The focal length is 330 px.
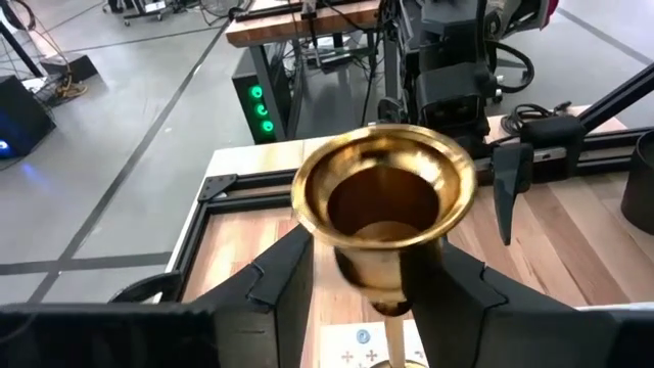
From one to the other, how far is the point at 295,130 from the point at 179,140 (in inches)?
39.29

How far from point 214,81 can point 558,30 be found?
10.216 ft

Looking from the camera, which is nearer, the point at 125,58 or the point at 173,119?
the point at 173,119

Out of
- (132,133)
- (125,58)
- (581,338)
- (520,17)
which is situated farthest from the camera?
(125,58)

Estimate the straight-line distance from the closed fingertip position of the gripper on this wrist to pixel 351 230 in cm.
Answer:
1.4

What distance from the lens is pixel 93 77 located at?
3776mm

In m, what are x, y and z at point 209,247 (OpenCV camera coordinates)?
(-0.185, 0.095, 0.512)

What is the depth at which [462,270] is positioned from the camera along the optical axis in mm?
73

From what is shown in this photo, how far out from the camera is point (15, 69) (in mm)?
3530

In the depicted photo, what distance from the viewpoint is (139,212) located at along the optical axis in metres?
1.94

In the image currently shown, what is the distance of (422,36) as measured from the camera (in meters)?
0.31

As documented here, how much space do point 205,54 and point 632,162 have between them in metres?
4.03

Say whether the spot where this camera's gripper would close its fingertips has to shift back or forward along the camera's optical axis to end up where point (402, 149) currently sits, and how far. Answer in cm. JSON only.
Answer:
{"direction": "back", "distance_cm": 1.8}

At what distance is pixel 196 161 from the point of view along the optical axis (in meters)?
2.24

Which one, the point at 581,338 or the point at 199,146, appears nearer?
the point at 581,338

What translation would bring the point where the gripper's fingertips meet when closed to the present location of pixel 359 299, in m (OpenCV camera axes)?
(0.027, 0.122, 0.306)

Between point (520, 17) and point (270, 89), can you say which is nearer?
point (270, 89)

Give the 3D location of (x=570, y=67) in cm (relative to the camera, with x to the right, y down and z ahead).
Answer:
(172.7, -85.1, 234.5)

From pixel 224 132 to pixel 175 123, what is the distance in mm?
538

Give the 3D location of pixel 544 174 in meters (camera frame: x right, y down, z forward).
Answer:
(0.193, -0.011, 0.296)

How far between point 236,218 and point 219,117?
7.507 feet

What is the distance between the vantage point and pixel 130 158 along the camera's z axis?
2394 mm

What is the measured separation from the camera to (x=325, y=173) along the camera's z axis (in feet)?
0.30

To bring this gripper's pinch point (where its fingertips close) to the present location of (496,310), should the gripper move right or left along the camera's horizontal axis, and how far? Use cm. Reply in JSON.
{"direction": "right", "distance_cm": 1.9}

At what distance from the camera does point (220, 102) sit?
281.1cm

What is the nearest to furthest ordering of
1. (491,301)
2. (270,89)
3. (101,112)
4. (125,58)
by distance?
(491,301) < (270,89) < (101,112) < (125,58)

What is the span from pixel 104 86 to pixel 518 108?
4103mm
